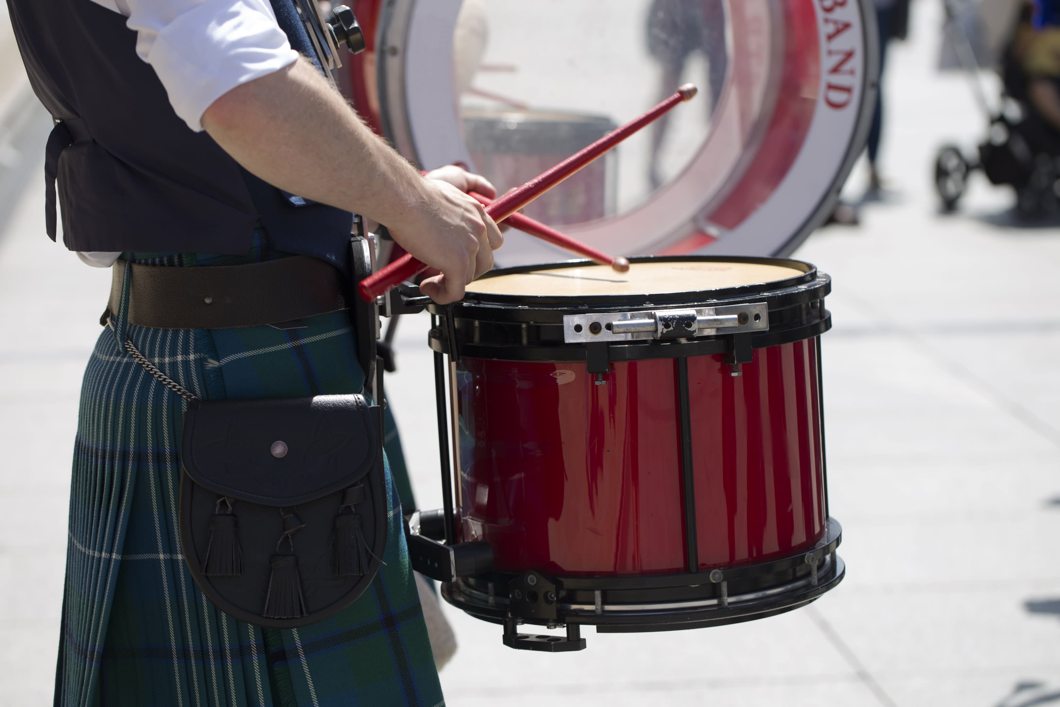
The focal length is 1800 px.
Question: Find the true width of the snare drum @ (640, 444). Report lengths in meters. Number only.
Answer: 0.4

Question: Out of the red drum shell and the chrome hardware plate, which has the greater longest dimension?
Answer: red drum shell

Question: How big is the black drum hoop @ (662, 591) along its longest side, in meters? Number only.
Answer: 0.4

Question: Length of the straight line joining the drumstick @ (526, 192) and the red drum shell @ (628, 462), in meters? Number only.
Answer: 0.3

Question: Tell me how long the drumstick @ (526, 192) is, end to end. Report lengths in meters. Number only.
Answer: 0.4

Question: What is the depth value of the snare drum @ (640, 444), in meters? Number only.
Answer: 1.7

